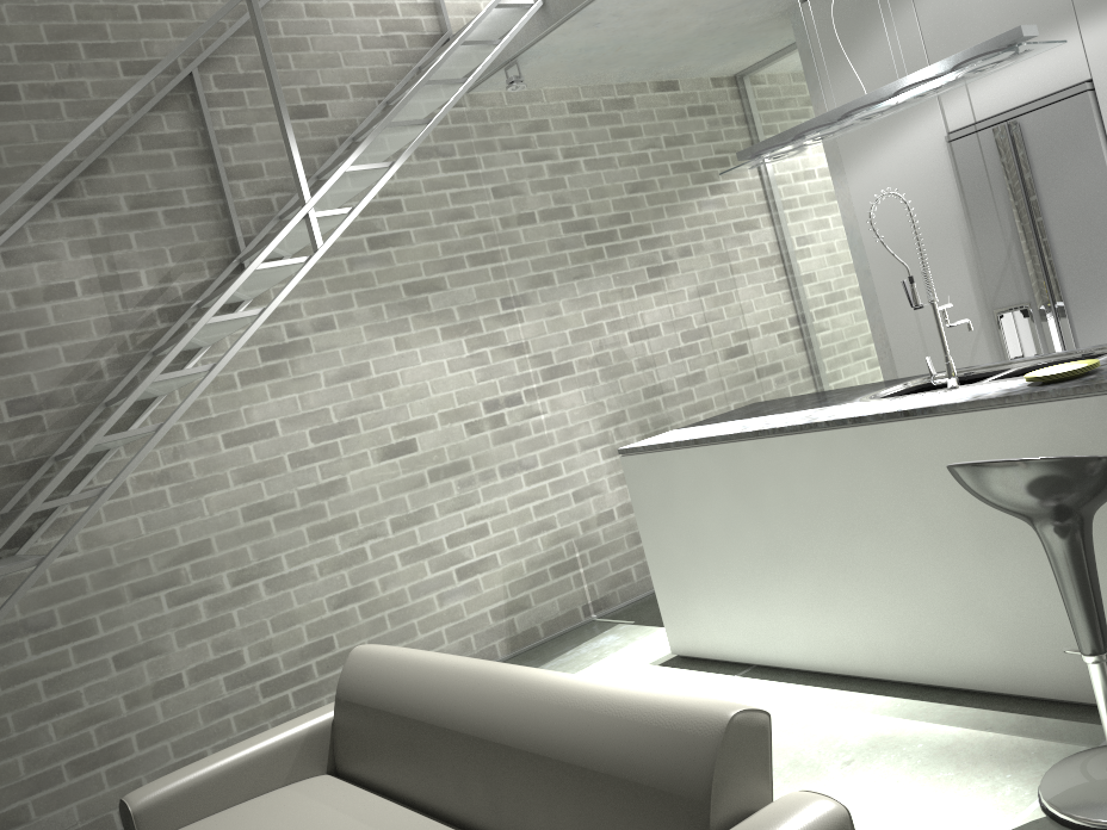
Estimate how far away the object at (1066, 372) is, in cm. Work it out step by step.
Endpoints: (1025, 380), (1100, 364)
True span ~ 23.2 cm
Span in the image = sqrt((1100 - 1025)**2 + (380 - 364)**2) = 77 px
Focal length ~ 1060 px
Distance = focal length * true span / span in the image = 1060 * 23.2 / 77 = 319.4 cm
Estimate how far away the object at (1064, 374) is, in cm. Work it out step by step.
Endpoints: (1025, 380), (1099, 364)
True span ~ 23.1 cm
Span in the image = sqrt((1099 - 1025)**2 + (380 - 364)**2) = 76 px
Distance = focal length * true span / span in the image = 1060 * 23.1 / 76 = 322.2 cm
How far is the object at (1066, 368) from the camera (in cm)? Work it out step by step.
Endpoints: (1024, 378), (1099, 364)
True span ~ 23.3 cm
Span in the image = sqrt((1099 - 1024)**2 + (378 - 364)**2) = 76 px
Distance = focal length * true span / span in the image = 1060 * 23.3 / 76 = 325.0 cm
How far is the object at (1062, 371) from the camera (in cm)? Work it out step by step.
Endpoints: (1025, 379), (1100, 363)
True span ~ 23.4 cm
Span in the image = sqrt((1100 - 1025)**2 + (379 - 363)**2) = 77 px
Distance = focal length * true span / span in the image = 1060 * 23.4 / 77 = 322.1 cm
